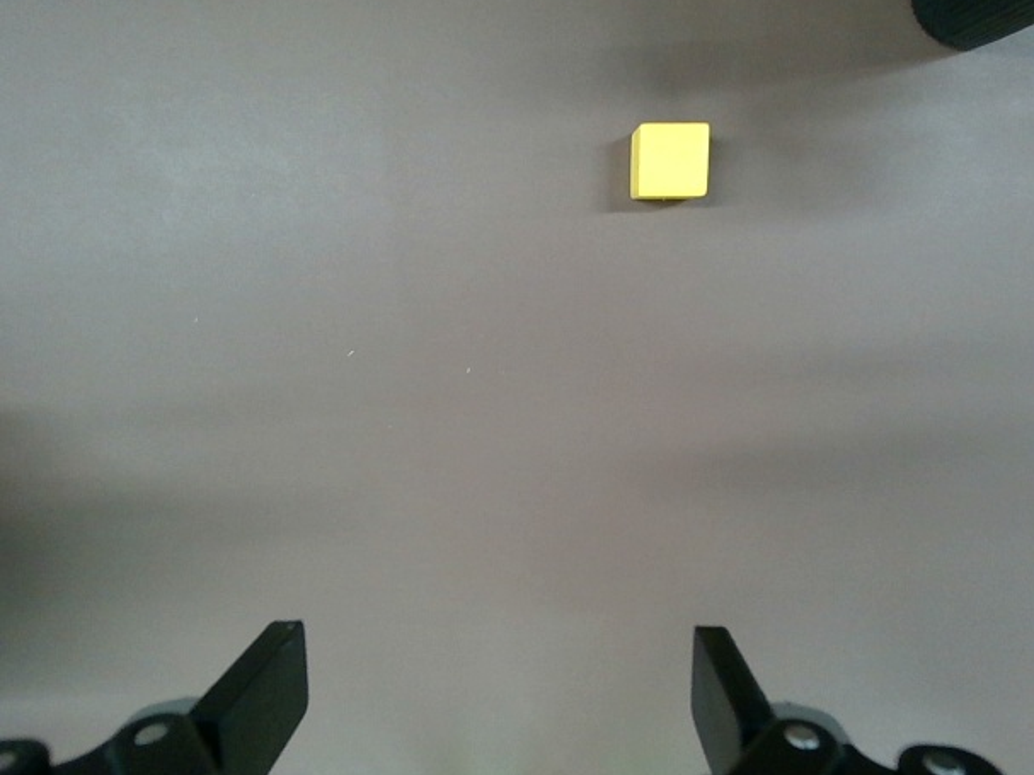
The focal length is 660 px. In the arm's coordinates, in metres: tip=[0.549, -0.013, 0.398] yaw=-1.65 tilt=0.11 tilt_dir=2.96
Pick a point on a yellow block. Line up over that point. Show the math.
Yellow block: at (673, 162)
Spot straight below the gripper: (536, 368)
Error right in the image ≈ 0.102 m
Error up in the image ≈ 0.157 m
Image right, in the arm's axes = (cos(yaw), sin(yaw)) = (cos(-1.65), sin(-1.65)) = (-0.079, -0.997)
Image up, in the arm's axes = (-sin(yaw), cos(yaw)) = (0.997, -0.079)
Move = error right × image right + error up × image up = 0.102 × (-0.079, -0.997) + 0.157 × (0.997, -0.079) = (0.148, -0.114) m
New position = tip + move = (0.549, -0.013) + (0.148, -0.114) = (0.697, -0.127) m
Distance to move = √(0.148² + (-0.114)²) = 0.187 m
Already lined up (within 0.02 m)? 0.187 ≥ 0.02, so no
